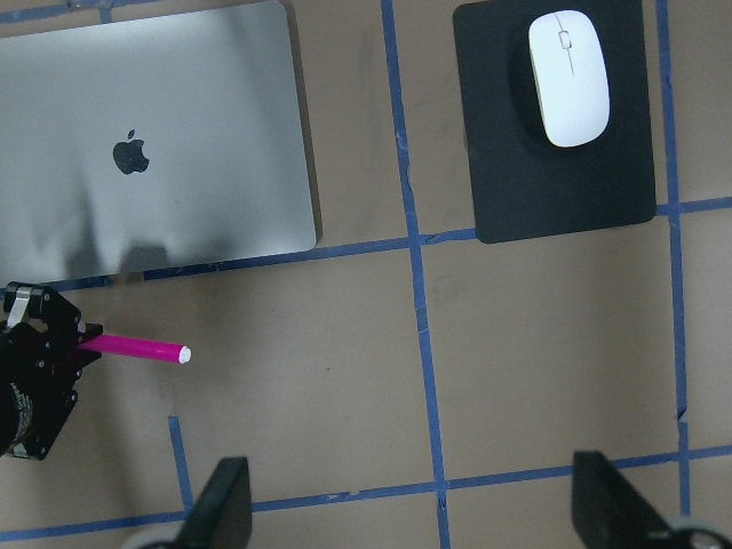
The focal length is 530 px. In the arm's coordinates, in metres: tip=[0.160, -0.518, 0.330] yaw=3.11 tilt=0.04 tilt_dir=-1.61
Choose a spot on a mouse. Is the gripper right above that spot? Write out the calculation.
Mouse: at (567, 62)
Going straight down, the gripper lands at: (382, 312)
Error right in the picture ≈ 0.157 m
Error up in the picture ≈ 0.213 m
Picture right, in the arm's axes = (cos(yaw), sin(yaw)) = (cos(3.11), sin(3.11)) = (-1.000, 0.032)
Picture up, in the arm's axes = (-sin(yaw), cos(yaw)) = (-0.032, -1.000)
Move = error right × picture right + error up × picture up = 0.157 × (-1.000, 0.032) + 0.213 × (-0.032, -1.000) = (-0.164, -0.208) m
Target = tip + move = (0.160, -0.518) + (-0.164, -0.208) = (-0.004, -0.726) m
Distance to move = √((-0.164)² + (-0.208)²) = 0.265 m
Lined up (within 0.02 m)? 0.265 ≥ 0.02, so no
